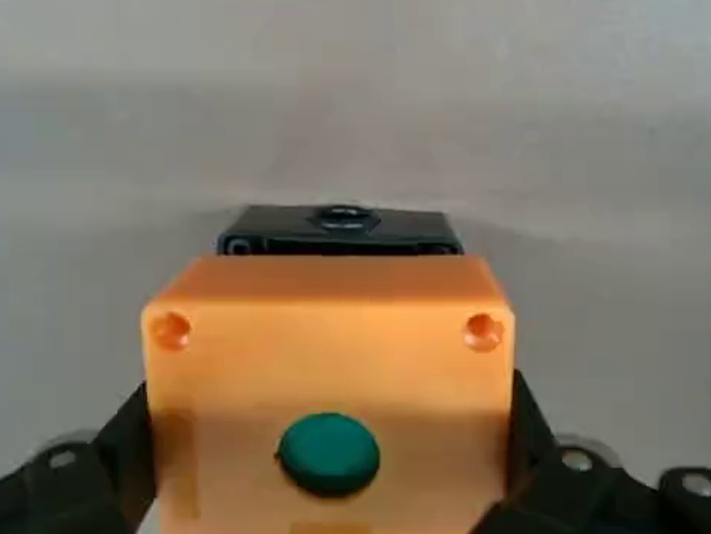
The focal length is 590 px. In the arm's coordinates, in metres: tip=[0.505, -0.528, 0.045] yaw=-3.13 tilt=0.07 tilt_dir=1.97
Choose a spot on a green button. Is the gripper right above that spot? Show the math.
Green button: pixel (331, 453)
Where the gripper would land: (341, 382)
Offset right in the image ≈ -0.001 m
Offset up in the image ≈ 0.003 m
Image right, in the arm's axes = (cos(yaw), sin(yaw)) = (cos(-3.13), sin(-3.13)) = (-1.000, -0.012)
Image up, in the arm's axes = (-sin(yaw), cos(yaw)) = (0.012, -1.000)
Move = offset right · image right + offset up · image up = -0.001 · (-1.000, -0.012) + 0.003 · (0.012, -1.000) = (0.001, -0.003) m
Goal = tip + move = (0.505, -0.528) + (0.001, -0.003) = (0.506, -0.531) m
Length of the move = √(0.001² + (-0.003)²) = 0.003 m
Lined up (within 0.02 m)? 0.003 < 0.02, so yes
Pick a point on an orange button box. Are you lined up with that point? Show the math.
Orange button box: pixel (325, 351)
Where the gripper would land: (341, 382)
Offset right in the image ≈ -0.001 m
Offset up in the image ≈ 0.026 m
Image right, in the arm's axes = (cos(yaw), sin(yaw)) = (cos(-3.13), sin(-3.13)) = (-1.000, -0.012)
Image up, in the arm's axes = (-sin(yaw), cos(yaw)) = (0.012, -1.000)
Move = offset right · image right + offset up · image up = -0.001 · (-1.000, -0.012) + 0.026 · (0.012, -1.000) = (0.001, -0.026) m
Goal = tip + move = (0.505, -0.528) + (0.001, -0.026) = (0.506, -0.554) m
Length of the move = √(0.001² + (-0.026)²) = 0.026 m
Lined up (within 0.02 m)? 0.026 ≥ 0.02, so no
